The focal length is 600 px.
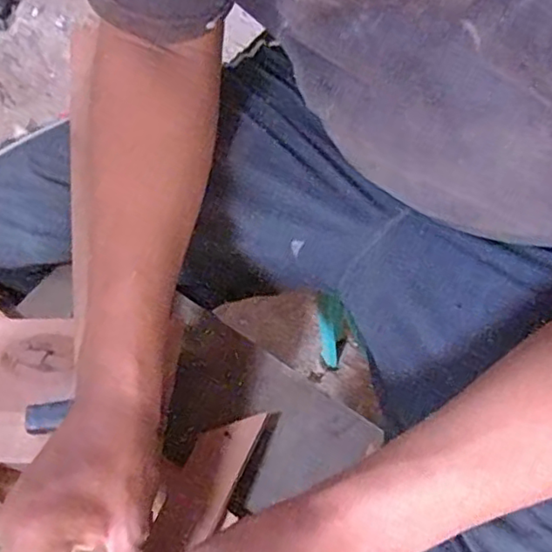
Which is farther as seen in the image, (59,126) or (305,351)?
(305,351)

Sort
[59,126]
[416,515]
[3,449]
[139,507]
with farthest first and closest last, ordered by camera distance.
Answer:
1. [59,126]
2. [3,449]
3. [139,507]
4. [416,515]

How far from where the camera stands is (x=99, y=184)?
15.97 inches

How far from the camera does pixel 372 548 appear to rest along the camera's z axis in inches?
12.19

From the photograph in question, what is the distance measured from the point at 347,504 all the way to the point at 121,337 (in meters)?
0.16

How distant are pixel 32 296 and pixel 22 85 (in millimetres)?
1114

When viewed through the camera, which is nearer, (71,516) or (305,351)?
(71,516)

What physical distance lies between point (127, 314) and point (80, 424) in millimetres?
67

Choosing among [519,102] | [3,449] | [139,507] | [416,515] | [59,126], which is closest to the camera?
[519,102]

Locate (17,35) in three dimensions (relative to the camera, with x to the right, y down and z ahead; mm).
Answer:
(-662, -619, 1544)

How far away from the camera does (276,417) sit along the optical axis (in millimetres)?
455

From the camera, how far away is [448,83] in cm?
28.9

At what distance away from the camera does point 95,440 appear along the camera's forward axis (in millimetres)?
337

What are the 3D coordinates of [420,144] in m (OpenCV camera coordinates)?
(0.075, -0.068, 0.309)

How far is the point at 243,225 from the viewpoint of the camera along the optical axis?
1.488ft

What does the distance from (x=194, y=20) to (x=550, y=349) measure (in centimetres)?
28.5

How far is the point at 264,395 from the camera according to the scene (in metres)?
0.47

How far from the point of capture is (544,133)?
0.914ft

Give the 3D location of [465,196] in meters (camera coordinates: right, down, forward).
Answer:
(0.102, -0.043, 0.321)

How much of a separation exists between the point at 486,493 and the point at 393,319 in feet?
0.44

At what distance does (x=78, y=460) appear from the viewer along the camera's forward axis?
13.01 inches

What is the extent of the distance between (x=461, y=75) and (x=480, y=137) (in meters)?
0.03

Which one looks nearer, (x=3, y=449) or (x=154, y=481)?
(x=154, y=481)
